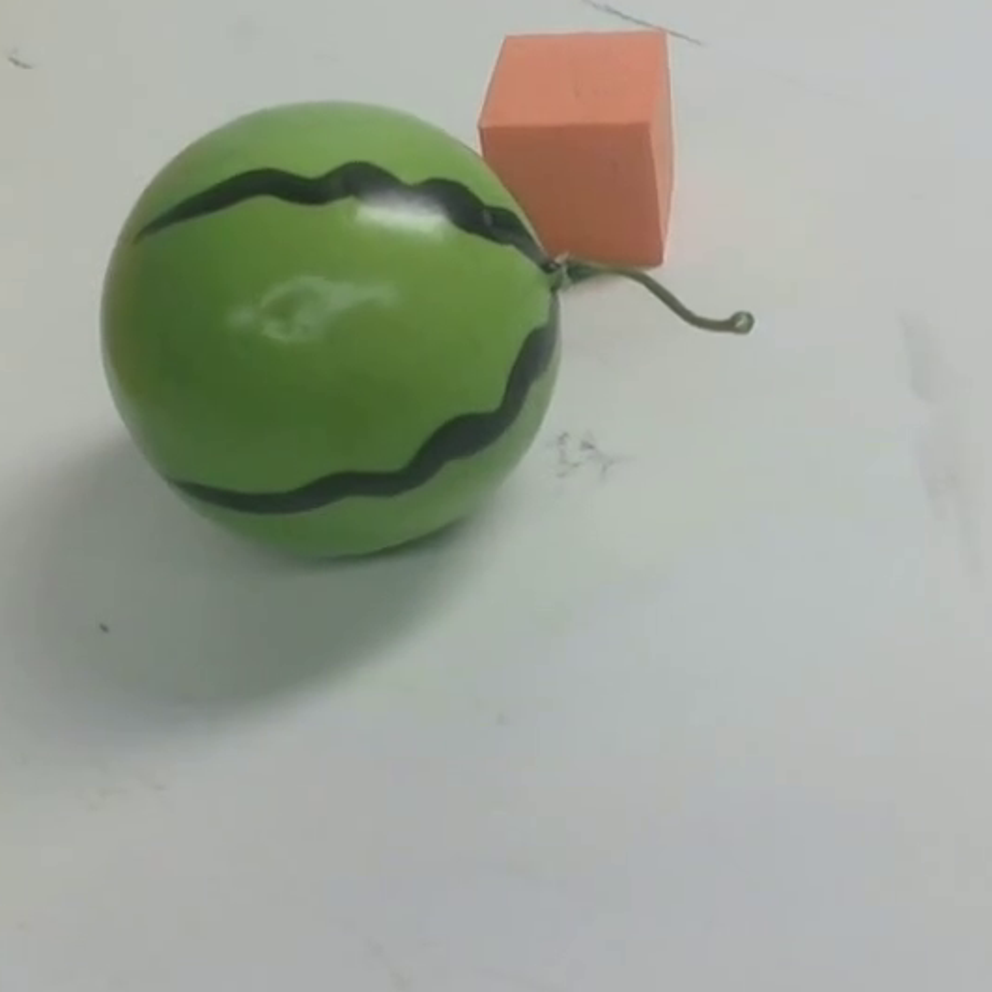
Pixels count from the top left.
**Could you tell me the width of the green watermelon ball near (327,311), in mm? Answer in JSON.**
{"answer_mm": 73}

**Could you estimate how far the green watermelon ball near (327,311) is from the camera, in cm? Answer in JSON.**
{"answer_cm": 25.3}

